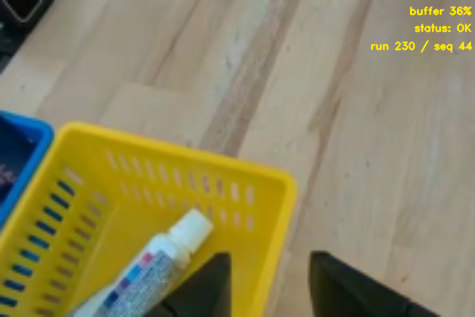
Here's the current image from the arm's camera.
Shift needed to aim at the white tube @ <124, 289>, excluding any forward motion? Left by 6.0 cm, down by 4.7 cm
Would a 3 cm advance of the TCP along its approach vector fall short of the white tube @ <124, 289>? Yep
